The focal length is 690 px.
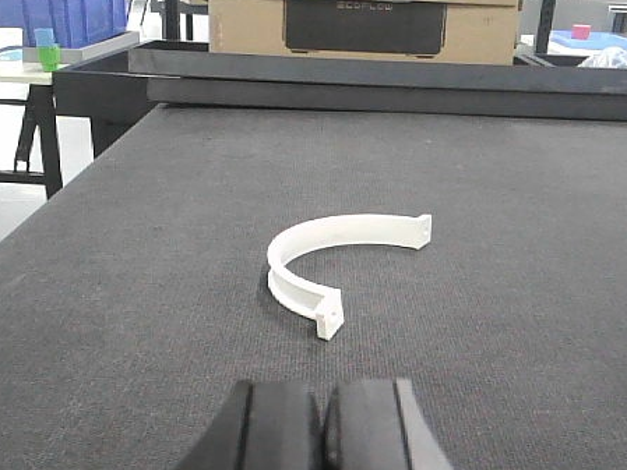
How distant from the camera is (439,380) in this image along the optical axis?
15.80 inches

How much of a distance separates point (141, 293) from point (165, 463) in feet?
0.606

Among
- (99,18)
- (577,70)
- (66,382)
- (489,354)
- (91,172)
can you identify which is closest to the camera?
(66,382)

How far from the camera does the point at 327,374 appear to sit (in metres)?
0.403

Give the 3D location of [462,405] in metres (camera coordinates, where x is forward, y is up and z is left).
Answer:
(0.380, -0.093, -0.082)

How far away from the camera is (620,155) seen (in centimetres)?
88.4

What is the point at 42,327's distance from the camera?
0.445 meters

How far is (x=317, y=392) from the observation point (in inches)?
15.21

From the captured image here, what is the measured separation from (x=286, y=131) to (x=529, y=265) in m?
0.475

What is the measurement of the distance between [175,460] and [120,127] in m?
1.340

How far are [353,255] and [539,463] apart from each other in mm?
256

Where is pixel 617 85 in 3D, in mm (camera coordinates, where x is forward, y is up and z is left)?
(1042, 224, -456)

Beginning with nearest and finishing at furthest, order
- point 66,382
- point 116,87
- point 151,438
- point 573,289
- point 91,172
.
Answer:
point 151,438 < point 66,382 < point 573,289 < point 91,172 < point 116,87

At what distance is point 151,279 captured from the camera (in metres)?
0.512

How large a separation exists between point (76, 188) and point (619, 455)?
558 millimetres

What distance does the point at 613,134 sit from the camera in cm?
98.0

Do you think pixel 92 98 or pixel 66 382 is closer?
pixel 66 382

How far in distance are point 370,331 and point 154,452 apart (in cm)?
16.7

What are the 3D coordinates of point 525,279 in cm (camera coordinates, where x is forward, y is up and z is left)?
(53.1, -3.4, -16.2)

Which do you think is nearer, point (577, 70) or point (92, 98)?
point (577, 70)

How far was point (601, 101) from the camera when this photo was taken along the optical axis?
1055 mm

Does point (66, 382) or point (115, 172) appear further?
point (115, 172)

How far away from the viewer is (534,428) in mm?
362
